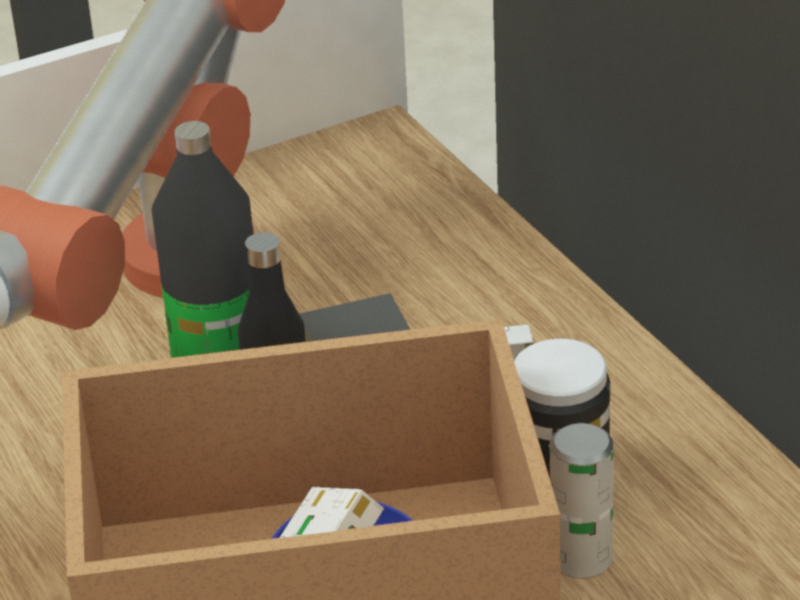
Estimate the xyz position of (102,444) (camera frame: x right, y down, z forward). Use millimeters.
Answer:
(-258, 125, 1947)

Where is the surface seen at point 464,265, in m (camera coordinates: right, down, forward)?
(0.066, -0.035, 2.310)

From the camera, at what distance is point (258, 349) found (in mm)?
1925

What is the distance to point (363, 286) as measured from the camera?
2.29 m

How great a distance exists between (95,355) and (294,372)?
0.35m

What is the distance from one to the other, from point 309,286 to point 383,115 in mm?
340

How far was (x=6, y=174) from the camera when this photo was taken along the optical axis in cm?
236.9

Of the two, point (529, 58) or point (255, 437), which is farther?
point (529, 58)

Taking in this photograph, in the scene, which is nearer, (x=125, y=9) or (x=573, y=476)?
(x=573, y=476)

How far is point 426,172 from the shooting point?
8.064 ft

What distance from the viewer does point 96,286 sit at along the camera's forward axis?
6.642 ft

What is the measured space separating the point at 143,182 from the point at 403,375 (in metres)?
0.44

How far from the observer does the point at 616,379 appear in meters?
2.14

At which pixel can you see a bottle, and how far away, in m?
[201,247], 1.971 m

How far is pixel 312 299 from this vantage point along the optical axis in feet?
7.46

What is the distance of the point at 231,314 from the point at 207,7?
0.33 metres

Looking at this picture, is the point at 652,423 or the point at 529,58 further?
the point at 529,58

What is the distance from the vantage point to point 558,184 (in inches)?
102.07
